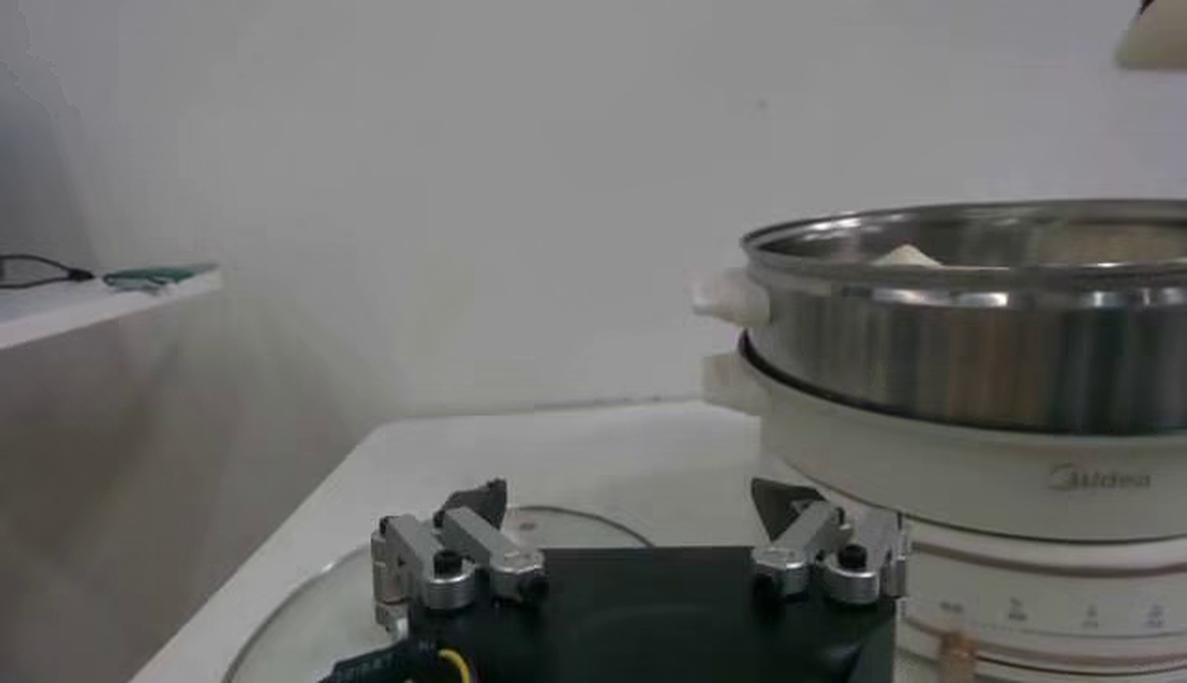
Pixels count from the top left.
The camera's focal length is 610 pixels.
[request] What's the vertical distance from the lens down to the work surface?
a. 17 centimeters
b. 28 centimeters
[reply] b
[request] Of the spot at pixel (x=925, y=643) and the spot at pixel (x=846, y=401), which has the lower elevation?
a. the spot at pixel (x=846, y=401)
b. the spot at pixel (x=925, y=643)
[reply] b
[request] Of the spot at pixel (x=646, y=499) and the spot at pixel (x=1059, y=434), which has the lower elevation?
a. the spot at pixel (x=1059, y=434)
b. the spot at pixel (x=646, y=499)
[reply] b
